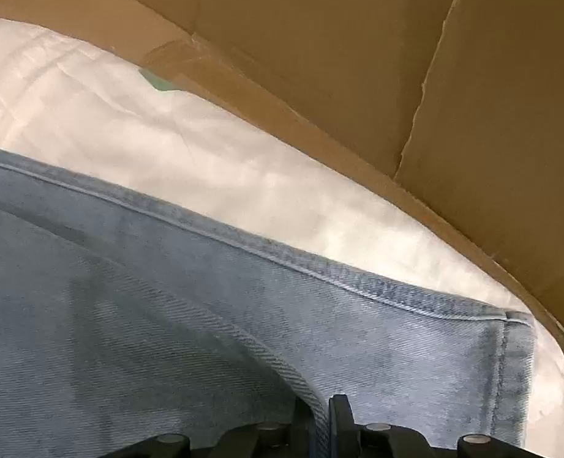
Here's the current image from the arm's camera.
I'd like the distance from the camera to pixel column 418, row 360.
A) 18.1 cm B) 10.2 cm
A

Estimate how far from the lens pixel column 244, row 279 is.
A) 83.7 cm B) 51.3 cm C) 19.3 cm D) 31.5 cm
C

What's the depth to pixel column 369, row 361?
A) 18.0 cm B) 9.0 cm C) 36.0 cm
A

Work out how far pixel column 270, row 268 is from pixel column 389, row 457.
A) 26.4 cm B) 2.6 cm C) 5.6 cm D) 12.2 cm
D

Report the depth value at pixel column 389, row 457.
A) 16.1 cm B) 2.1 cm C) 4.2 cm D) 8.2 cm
D

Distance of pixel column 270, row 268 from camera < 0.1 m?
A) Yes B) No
B

